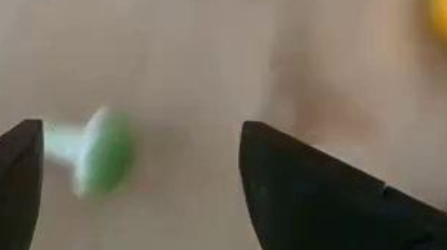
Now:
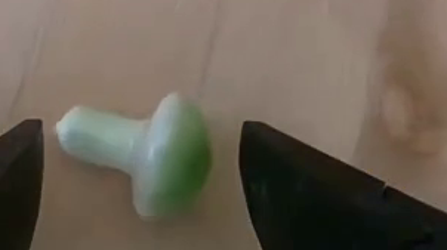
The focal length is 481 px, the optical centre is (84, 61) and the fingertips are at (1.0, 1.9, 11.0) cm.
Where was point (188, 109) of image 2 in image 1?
[113, 118]
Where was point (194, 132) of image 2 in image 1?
[118, 135]
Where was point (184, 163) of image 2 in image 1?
[111, 158]
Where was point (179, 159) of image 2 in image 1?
[107, 155]
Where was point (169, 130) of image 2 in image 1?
[99, 134]
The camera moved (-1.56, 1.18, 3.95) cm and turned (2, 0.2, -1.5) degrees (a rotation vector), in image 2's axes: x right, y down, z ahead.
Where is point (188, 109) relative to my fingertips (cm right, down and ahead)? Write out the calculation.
Match in image 1: (113, 118)
Lens distortion: small
Corrected for the turn = (113, 118) rotated by (-2, -0.2, 1.5) degrees = (110, 136)
Shift in x = 110 - 188 = -78 px
Pixels from centre = 110 - 84 = 26 px
Depth = (focal length * move right - pixels from centre * move ahead) / shift = (481 * (-1.56) - 26 * 3.95) / (-78) = (-750.36 - 102.7) / (-78) = -853.06 / (-78) = 10.9 cm
Right of the camera = (x - centre x) * depth / focal length = (188 - 84) * 10.9 / 481 = 2.4 cm
Down from the camera = (y - centre y) * depth / focal length = (109 - 61) * 10.9 / 481 = 1.1 cm
From the fingertips = (right, down, depth) - fingertips = (2.4, 1.1, 10.9) - (1.0, 1.9, 11.0) = (1.4, -0.8, -0.1) cm
Between the fingers? yes
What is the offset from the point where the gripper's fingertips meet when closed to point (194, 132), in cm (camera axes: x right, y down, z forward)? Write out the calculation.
Match in image 1: (118, 135)
Lens distortion: small
Corrected for the turn = (118, 135) rotated by (-2, -0.2, 1.5) degrees = (114, 153)
Shift in x = 114 - 194 = -80 px
Pixels from centre = 114 - 84 = 30 px
Depth = (focal length * move right - pixels from centre * move ahead) / shift = (481 * (-1.56) - 30 * 3.95) / (-80) = (-750.36 - 118.5) / (-80) = -868.86 / (-80) = 10.9 cm
Right of the camera = (x - centre x) * depth / focal length = (194 - 84) * 10.9 / 481 = 2.5 cm
Down from the camera = (y - centre y) * depth / focal length = (132 - 61) * 10.9 / 481 = 1.6 cm
From the fingertips = (right, down, depth) - fingertips = (2.5, 1.6, 10.9) - (1.0, 1.9, 11.0) = (1.5, -0.3, -0.1) cm
Between the fingers? yes
